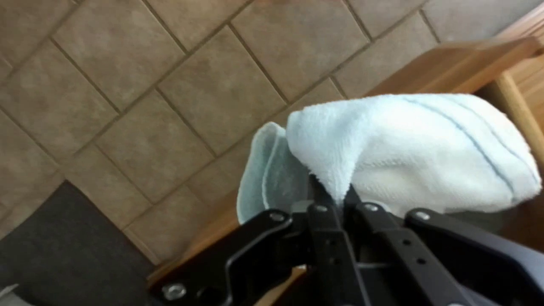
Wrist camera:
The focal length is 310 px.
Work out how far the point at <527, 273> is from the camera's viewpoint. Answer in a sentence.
The range from the camera to the point at <527, 273> is 9.0 cm.
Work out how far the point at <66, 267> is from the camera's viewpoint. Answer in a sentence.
The range from the camera to the point at <66, 267> is 126.5 cm.
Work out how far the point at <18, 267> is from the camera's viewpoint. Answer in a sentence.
The range from the camera to the point at <18, 267> is 127.6 cm.
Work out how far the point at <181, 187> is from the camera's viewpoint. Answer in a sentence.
The range from the camera to the point at <181, 187> is 114.3 cm.
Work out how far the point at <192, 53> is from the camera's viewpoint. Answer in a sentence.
The range from the camera to the point at <192, 53> is 98.9 cm.
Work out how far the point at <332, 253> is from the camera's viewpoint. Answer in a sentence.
The range from the camera to the point at <332, 253> is 9.2 cm.
